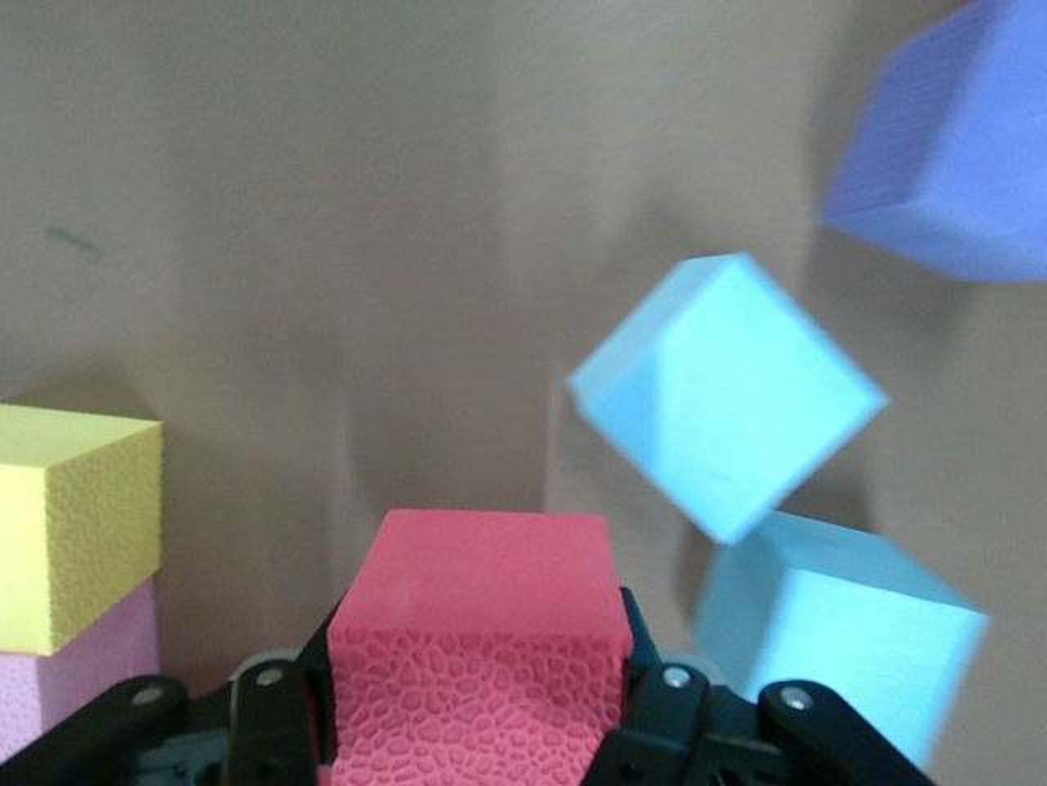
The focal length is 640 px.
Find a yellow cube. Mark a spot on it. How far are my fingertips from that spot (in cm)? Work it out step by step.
Where the fingertips would meet: at (488, 639), depth ~ 16.4 cm
Yellow cube: at (74, 524), depth ~ 19.7 cm
Ahead = object depth - fingertip depth = 19.7 - 16.4 = 3.3 cm
Right of the fingertips ~ -13.2 cm
Down from the fingertips ~ -2.3 cm
Straight-line distance = sqrt(ahead**2 + right**2 + down**2) = sqrt(3.3**2 + (-13.2)**2 + (-2.3)**2) = 13.8 cm
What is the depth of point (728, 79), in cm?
21.7
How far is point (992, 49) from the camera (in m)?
0.163
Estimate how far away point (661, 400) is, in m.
0.179
